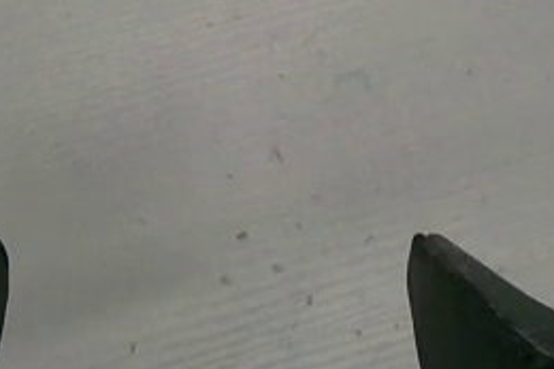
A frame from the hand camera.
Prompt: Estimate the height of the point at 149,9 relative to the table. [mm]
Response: 0

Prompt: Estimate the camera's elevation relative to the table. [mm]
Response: 273

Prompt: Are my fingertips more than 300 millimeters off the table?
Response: No.

